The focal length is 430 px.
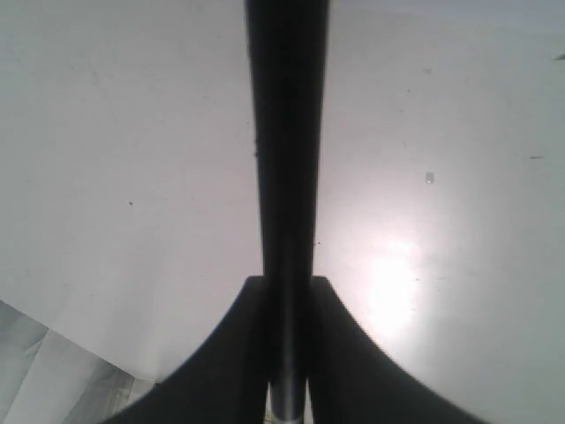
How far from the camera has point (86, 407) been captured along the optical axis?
855mm

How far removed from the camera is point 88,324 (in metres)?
0.558

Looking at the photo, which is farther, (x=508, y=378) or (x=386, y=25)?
(x=508, y=378)

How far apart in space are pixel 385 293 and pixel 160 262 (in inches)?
6.27

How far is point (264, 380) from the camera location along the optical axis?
0.098 metres

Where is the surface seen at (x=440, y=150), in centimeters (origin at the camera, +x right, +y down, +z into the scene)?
(5.7, -1.5, 15.7)

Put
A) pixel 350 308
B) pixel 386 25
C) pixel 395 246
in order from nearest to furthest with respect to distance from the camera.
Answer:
pixel 386 25, pixel 395 246, pixel 350 308

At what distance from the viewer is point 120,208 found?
0.853 feet

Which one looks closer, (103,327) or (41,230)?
(41,230)

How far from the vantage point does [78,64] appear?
16.9cm

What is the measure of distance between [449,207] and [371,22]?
0.091m

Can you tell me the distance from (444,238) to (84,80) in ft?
0.555

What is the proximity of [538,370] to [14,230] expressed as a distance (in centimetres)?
39.4

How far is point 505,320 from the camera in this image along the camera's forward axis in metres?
0.251

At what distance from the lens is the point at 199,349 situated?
3.22 inches

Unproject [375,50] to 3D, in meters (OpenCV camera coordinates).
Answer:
(0.028, -0.042, 0.131)

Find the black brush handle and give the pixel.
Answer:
(287, 132)

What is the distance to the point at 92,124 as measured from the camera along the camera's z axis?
0.198 m
